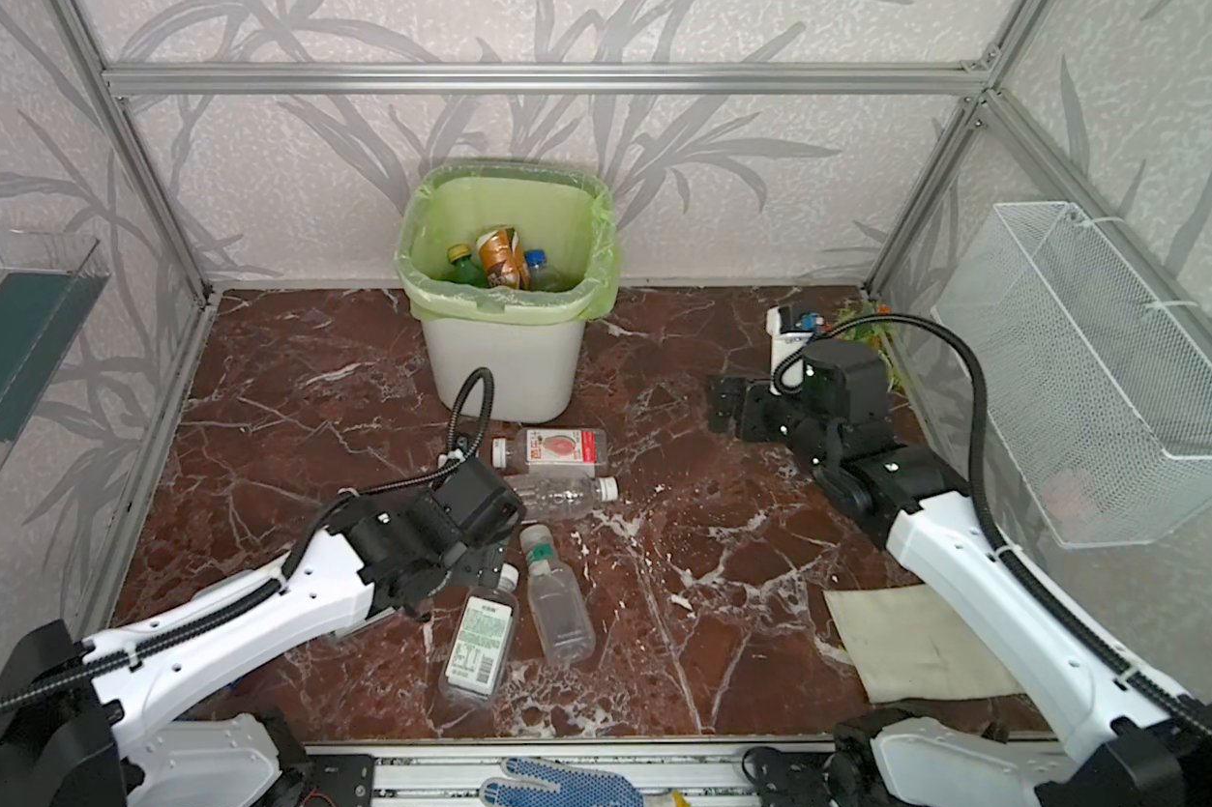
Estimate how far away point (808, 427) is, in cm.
66.4
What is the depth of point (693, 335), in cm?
117.6
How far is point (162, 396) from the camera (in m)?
1.152
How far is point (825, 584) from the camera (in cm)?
90.5
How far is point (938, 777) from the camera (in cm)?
57.5
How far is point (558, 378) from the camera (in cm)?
98.5
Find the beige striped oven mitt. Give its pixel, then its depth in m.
(886, 635), 0.856 m
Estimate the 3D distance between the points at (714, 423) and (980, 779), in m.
0.356
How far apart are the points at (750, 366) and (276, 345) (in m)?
0.766
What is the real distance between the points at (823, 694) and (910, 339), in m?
0.652
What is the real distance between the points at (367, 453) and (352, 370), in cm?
16.1
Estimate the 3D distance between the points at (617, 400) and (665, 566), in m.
0.269
